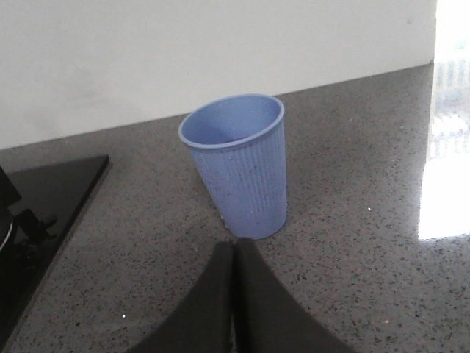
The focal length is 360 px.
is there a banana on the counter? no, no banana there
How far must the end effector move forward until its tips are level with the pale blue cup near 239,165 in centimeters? Roughly 13.7 cm
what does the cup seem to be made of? it looks like it's made of plastic.
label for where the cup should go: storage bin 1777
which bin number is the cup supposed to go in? the cup should go in storage bin 1777.
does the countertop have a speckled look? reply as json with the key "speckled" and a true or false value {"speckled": true}
